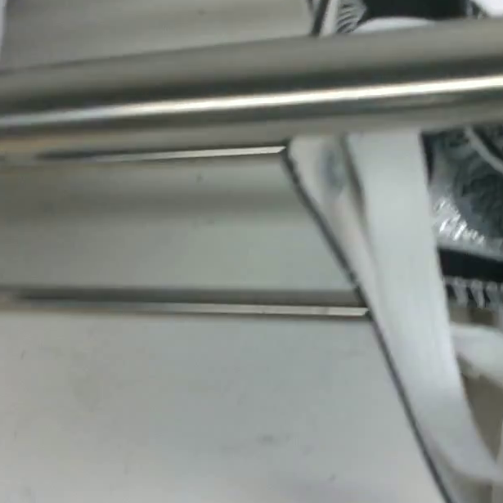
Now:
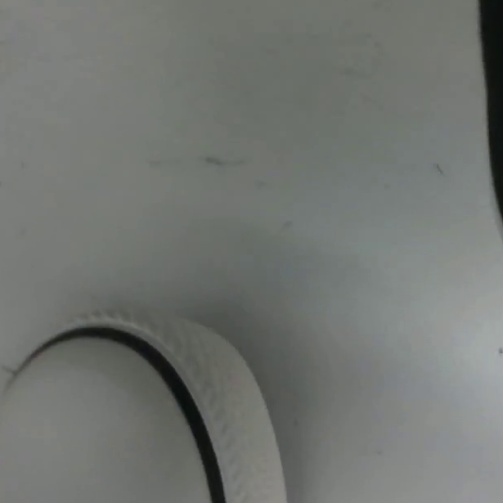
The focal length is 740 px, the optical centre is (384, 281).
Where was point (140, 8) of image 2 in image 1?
[207, 309]
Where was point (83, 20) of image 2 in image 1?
[167, 324]
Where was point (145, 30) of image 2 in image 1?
[215, 325]
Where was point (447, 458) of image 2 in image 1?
out of view
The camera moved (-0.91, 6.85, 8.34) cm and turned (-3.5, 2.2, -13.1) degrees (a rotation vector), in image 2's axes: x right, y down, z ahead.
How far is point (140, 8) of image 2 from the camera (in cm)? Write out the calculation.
In image 1: (207, 309)
Lens distortion: small
With the camera's turn undone = (207, 309) rotated by (3.5, -2.2, 13.1) degrees = (180, 220)
Parallax in y = 220 - 8 = 212 px
Pixels from centre = 220 - 281 = -61 px
Depth = (focal length × move down - pixels from centre × move ahead) / parallax = (740 × 6.85 - (-61) × 8.34) / 212 = (5069 - (-508.74)) / 212 = 5577.74 / 212 = 26.3 cm
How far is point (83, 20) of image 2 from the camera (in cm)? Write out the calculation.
In image 1: (167, 324)
Lens distortion: small
With the camera's turn undone = (167, 324) rotated by (3.5, -2.2, 13.1) degrees = (137, 225)
Parallax in y = 225 - 20 = 205 px
Pixels from centre = 225 - 281 = -56 px
Depth = (focal length × move down - pixels from centre × move ahead) / parallax = (740 × 6.85 - (-56) × 8.34) / 205 = (5069 - (-467.04)) / 205 = 5536.04 / 205 = 27.0 cm
